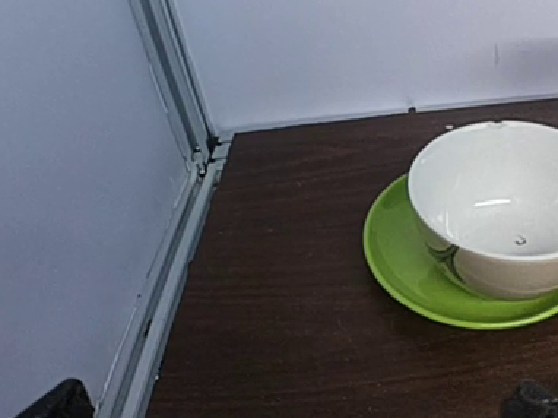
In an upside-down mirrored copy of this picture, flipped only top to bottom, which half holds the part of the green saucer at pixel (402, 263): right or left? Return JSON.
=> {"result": "right"}
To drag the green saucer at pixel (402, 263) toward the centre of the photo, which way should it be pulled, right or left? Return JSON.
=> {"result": "left"}
